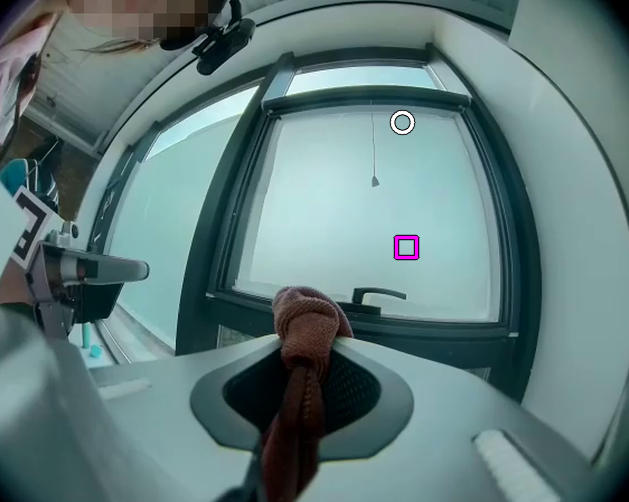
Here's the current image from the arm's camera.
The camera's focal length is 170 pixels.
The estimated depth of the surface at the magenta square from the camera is 0.429 m.
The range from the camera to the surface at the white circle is 0.521 m.
